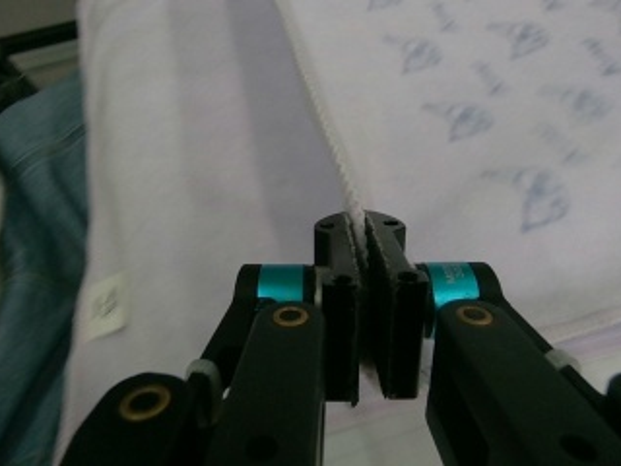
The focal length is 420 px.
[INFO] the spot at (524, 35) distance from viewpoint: 0.220 m
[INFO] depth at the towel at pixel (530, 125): 0.191 m
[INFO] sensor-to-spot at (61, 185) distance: 0.326 m
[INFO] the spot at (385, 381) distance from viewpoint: 0.086 m
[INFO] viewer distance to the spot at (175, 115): 0.219 m
